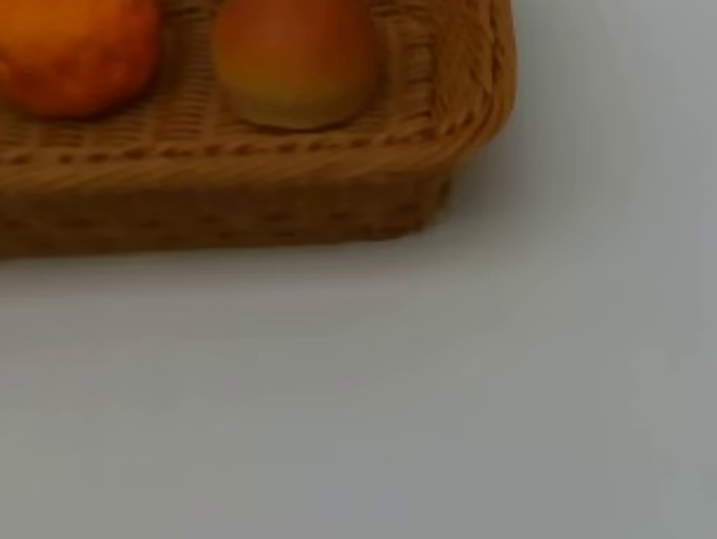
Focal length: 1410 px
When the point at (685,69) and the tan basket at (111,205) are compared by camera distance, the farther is the point at (685,69).
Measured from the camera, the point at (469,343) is 50.9 cm away.
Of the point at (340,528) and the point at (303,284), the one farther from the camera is the point at (303,284).
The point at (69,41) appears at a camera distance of 57.2 cm.
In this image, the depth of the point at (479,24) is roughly 54.9 cm.
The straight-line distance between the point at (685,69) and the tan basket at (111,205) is 25.4 cm.
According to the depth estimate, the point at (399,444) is 47.9 cm from the camera.
